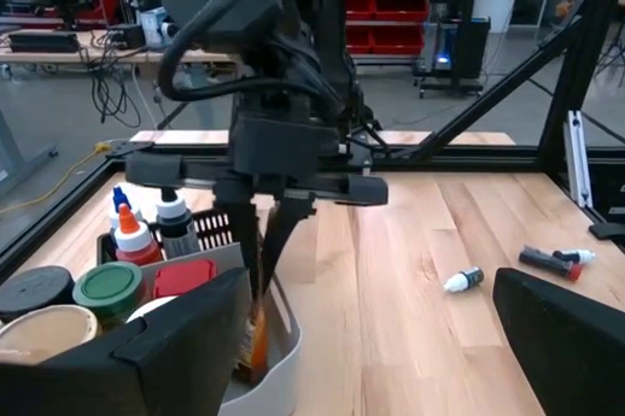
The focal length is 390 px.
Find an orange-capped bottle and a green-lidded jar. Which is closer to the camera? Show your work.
Orange-capped bottle: pixel (139, 252), depth ≈ 33.9 cm
Green-lidded jar: pixel (110, 289), depth ≈ 25.8 cm
Comparison: 25.8 < 33.9
Closer to the camera: green-lidded jar
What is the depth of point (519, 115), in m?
3.178
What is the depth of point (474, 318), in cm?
38.7
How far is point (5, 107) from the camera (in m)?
3.309
